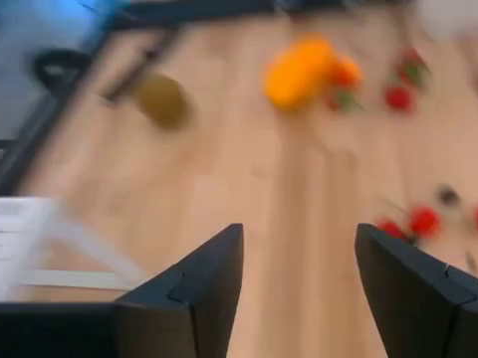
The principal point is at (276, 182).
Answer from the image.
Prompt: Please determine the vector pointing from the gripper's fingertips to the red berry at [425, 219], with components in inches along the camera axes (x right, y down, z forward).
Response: (4.4, 0.4, 6.1)

